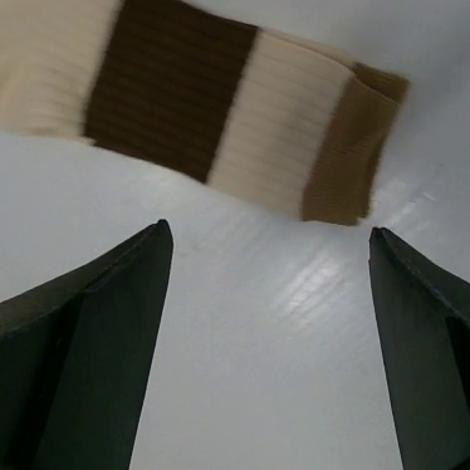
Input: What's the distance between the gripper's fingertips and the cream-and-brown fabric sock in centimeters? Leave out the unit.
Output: 15.0
